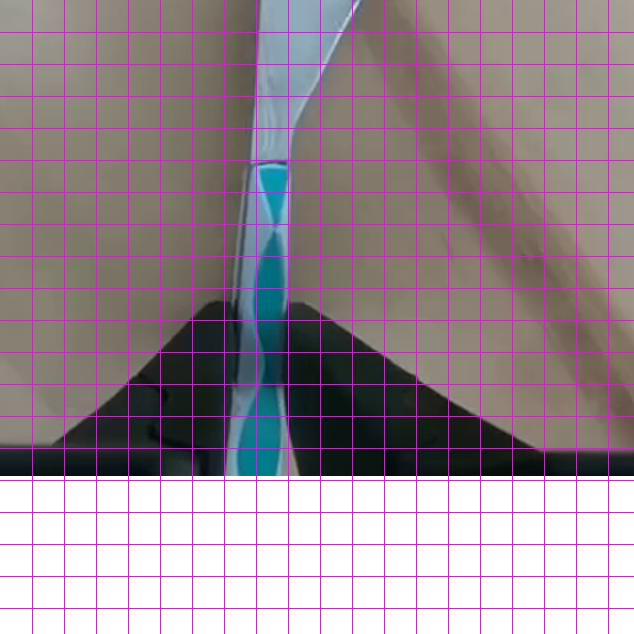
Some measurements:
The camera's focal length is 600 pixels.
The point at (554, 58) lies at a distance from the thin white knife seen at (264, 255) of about 2.5 inches.
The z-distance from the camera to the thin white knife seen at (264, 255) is 4.0 inches.
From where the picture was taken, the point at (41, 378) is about 4.3 inches away.
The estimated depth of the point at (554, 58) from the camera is 4.5 inches.
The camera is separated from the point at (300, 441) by 4.0 inches.
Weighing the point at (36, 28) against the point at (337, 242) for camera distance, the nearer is the point at (36, 28).
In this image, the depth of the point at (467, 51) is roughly 4.4 inches.
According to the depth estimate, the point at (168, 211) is 4.1 inches from the camera.
